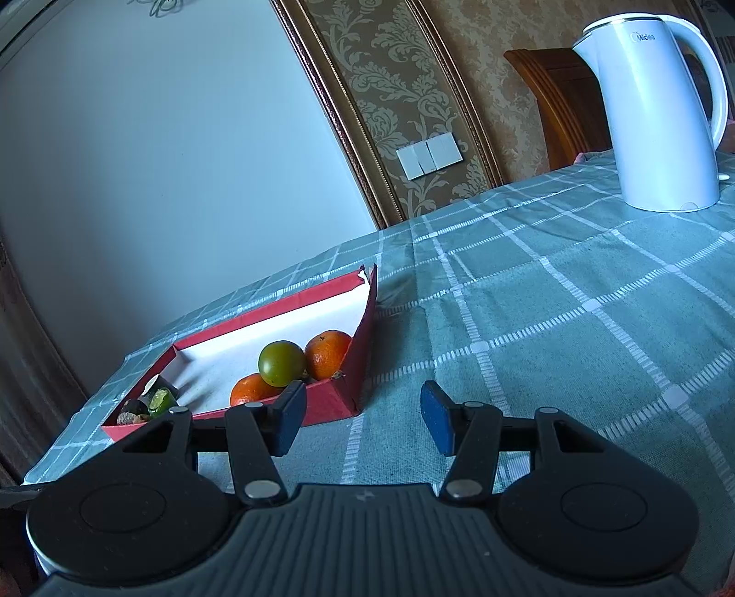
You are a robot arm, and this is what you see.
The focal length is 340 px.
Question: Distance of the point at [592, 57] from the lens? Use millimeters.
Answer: Approximately 247 mm.

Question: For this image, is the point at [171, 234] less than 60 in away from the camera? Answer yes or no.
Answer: Yes.

